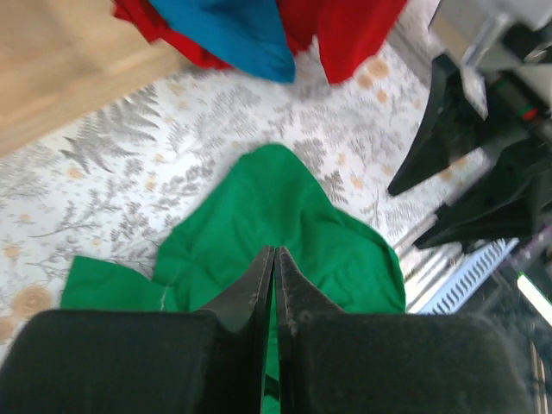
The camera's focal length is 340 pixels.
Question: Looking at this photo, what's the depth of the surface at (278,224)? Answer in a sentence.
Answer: In camera coordinates, the surface at (278,224) has a depth of 46.4 centimeters.

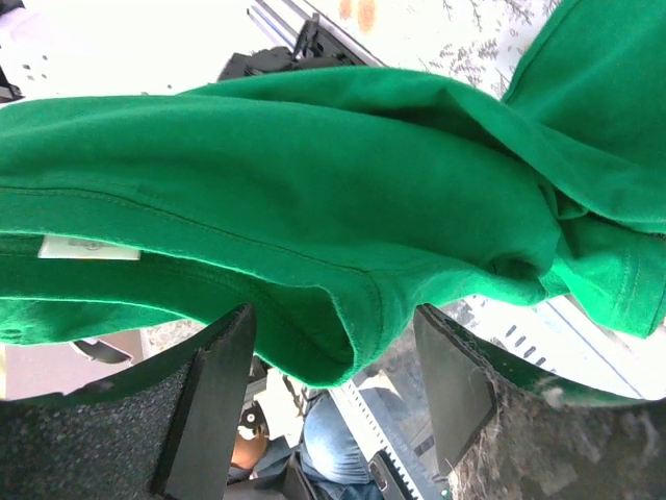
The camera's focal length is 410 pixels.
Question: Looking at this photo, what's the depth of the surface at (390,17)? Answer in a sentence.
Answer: In camera coordinates, the surface at (390,17) has a depth of 37.5 centimeters.

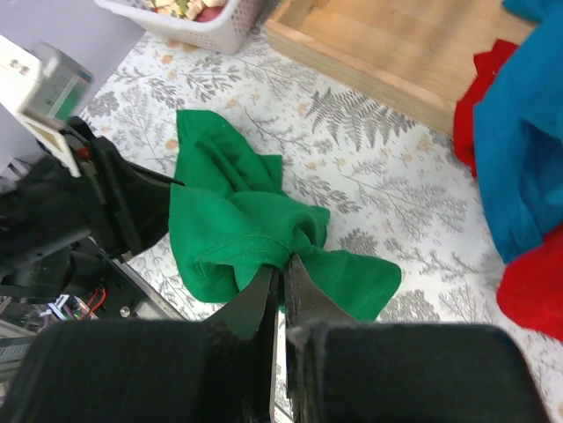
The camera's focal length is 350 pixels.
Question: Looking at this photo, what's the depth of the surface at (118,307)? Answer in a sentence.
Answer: In camera coordinates, the surface at (118,307) has a depth of 49.9 centimeters.

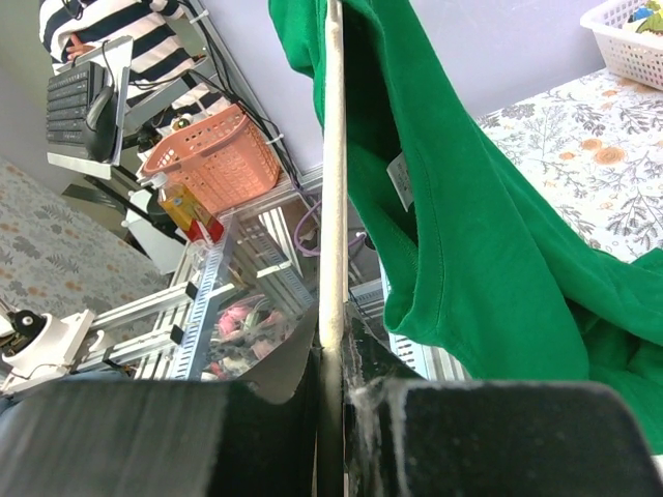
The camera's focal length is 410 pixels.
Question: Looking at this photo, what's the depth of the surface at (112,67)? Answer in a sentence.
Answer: In camera coordinates, the surface at (112,67) has a depth of 57.6 centimeters.

